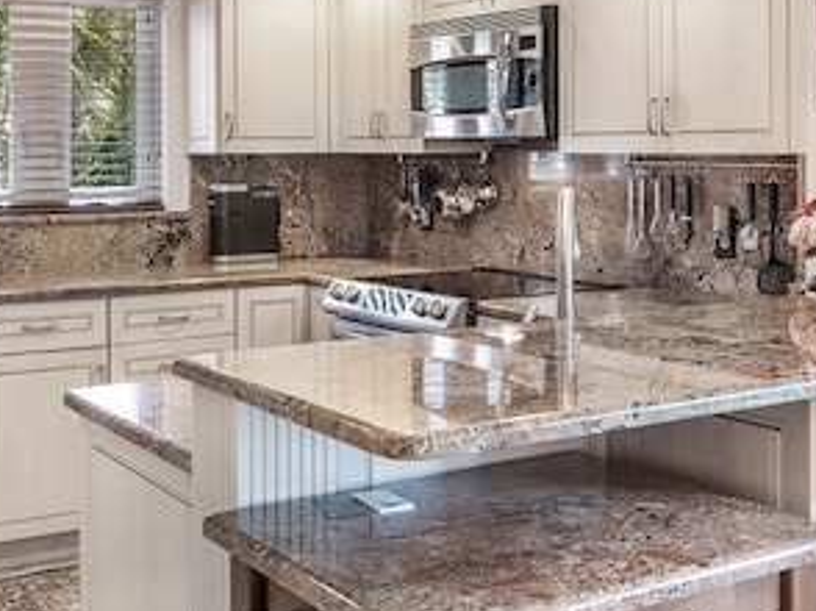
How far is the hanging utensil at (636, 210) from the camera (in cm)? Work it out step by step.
Edge pixels: (635, 172), (640, 259)
True size ≈ 28.2 cm
Apparent size = √((640 - 635)² + (259 - 172)²) = 87 px
Focal length ≈ 1210 px
Distance = focal length · true size / apparent size = 1210 · 28.2 / 87 = 392.2 cm
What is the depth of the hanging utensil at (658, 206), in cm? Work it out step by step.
Edge pixels: (660, 177), (658, 244)
True size ≈ 21.4 cm
Apparent size = √((660 - 658)² + (244 - 177)²) = 67 px
Distance = focal length · true size / apparent size = 1210 · 21.4 / 67 = 386.5 cm
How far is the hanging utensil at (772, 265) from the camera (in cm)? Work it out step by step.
Edge pixels: (776, 181), (763, 294)
True size ≈ 32.6 cm
Apparent size = √((776 - 763)² + (294 - 181)²) = 114 px
Distance = focal length · true size / apparent size = 1210 · 32.6 / 114 = 346.0 cm
